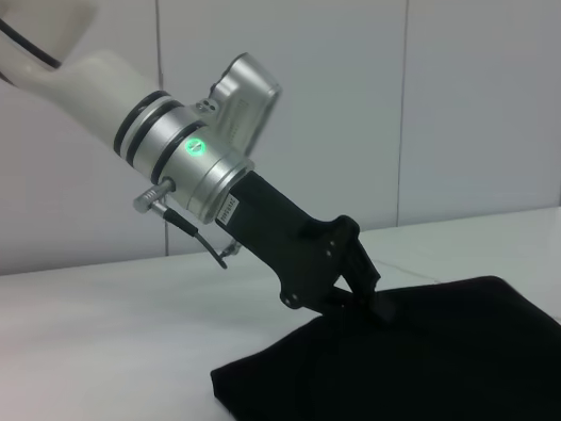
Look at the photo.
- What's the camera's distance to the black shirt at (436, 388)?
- 0.420m
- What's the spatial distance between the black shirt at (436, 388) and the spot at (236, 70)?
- 0.271m
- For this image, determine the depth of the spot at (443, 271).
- 0.739m
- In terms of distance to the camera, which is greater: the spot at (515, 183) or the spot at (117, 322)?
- the spot at (515, 183)
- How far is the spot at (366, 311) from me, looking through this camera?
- 0.495m
